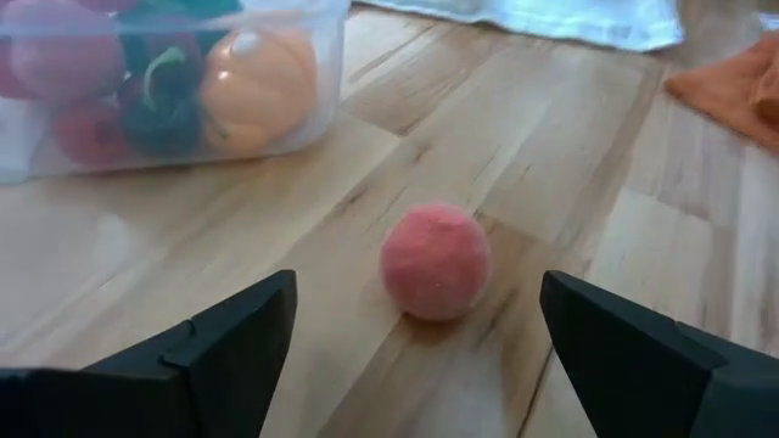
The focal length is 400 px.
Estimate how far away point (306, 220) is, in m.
0.138
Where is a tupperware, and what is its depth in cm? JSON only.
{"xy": [150, 83], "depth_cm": 12.9}
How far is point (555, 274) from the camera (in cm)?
10.3
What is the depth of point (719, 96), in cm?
20.5
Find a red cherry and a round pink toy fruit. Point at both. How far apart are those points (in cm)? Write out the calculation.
Red cherry: pixel (88, 125), depth ≈ 13.1 cm
Round pink toy fruit: pixel (433, 257), depth ≈ 10.5 cm
Gap across the image ≈ 12.0 cm
Depth gap = 13.1 - 10.5 = 2.6 cm
Total distance = √(gap across the image² + depth gap²) = √(12.0² + 2.6²) = 12.3 cm
